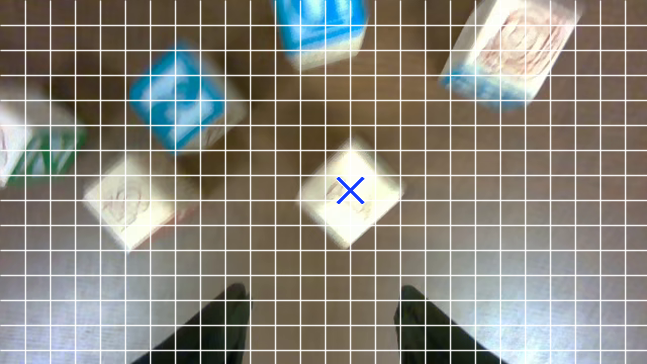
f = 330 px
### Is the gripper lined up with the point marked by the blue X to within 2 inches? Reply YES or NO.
YES

